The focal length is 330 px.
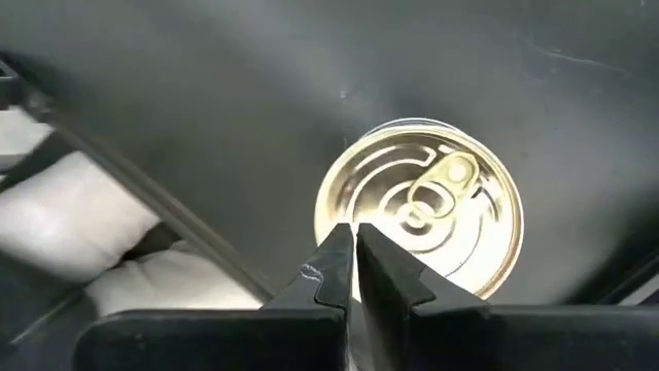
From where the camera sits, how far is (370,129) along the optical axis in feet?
0.68

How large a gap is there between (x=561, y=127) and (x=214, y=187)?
21.9cm

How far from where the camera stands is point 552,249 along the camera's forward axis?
19.6 centimetres

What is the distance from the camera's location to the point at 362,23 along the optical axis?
0.634 feet

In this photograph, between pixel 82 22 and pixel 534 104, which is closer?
pixel 534 104

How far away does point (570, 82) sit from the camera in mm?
175

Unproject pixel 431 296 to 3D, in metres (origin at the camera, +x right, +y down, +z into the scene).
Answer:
(0.019, 0.021, 0.062)

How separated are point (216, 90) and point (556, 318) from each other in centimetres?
22.6

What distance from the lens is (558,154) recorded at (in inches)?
7.24

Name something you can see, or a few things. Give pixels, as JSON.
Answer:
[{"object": "pull ring", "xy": [422, 211]}]

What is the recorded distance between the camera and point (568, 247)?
193 mm

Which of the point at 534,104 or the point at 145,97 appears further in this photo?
the point at 145,97

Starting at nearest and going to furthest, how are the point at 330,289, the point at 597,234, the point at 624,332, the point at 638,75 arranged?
the point at 624,332, the point at 330,289, the point at 638,75, the point at 597,234

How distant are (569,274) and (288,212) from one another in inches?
6.96

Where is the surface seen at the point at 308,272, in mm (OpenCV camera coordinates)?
(-4, 19, 72)

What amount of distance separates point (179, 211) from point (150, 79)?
0.10 m

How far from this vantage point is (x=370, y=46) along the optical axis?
0.640 feet

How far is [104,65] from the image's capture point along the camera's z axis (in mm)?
241
